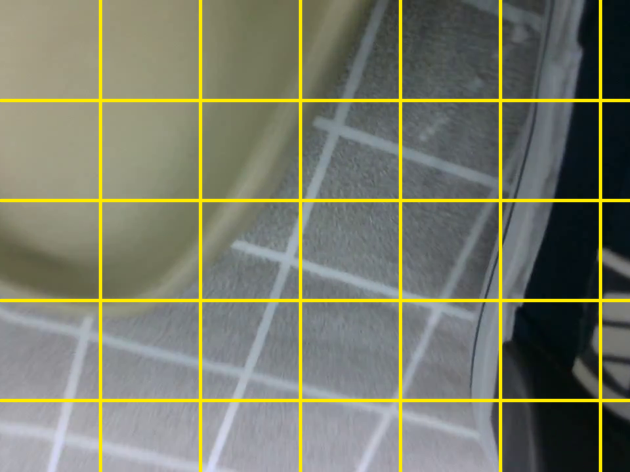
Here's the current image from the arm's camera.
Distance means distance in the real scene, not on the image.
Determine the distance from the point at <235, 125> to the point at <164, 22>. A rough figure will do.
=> About 30 mm.
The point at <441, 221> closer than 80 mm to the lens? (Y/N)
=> N.
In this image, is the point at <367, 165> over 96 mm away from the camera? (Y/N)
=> Y.
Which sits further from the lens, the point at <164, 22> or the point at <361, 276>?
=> The point at <361, 276>.
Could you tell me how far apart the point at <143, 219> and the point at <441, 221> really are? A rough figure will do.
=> About 90 mm.
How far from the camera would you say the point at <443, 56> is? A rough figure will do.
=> About 167 mm.
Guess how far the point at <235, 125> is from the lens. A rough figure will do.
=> About 148 mm.
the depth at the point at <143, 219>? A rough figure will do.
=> About 158 mm.
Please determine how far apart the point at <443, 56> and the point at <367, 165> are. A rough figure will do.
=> About 37 mm.
